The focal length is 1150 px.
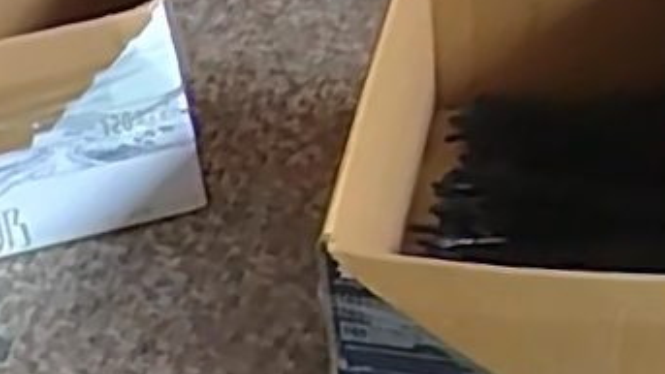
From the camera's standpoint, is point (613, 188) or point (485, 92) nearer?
point (613, 188)

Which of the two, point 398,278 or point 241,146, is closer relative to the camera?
point 398,278

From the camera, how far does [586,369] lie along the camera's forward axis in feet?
1.455

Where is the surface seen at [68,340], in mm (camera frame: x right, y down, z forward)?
(-139, 81, 607)

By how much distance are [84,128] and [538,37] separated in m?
0.258

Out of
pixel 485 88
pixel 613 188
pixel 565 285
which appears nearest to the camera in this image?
pixel 565 285

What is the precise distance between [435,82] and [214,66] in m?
0.175

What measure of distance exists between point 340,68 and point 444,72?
104 millimetres

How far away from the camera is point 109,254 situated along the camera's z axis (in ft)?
2.153

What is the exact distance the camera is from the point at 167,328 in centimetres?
60.6

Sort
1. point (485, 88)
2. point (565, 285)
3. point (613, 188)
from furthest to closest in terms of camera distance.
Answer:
point (485, 88)
point (613, 188)
point (565, 285)

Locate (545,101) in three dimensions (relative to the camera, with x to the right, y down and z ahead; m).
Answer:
(0.123, -0.049, 0.666)

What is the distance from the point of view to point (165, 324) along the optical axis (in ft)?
1.993

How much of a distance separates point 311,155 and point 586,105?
167 millimetres

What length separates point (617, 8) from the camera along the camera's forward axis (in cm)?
63.2

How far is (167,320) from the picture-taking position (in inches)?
24.01

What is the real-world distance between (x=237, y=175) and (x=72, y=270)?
0.118 m

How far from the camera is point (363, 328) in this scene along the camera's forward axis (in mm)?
461

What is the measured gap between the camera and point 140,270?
25.34 inches

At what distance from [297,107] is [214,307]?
0.182 m

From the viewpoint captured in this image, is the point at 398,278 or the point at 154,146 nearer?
the point at 398,278

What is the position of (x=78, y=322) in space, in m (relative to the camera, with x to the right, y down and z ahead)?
(-0.136, 0.073, 0.615)

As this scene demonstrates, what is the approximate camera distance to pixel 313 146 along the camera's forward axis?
0.714 m
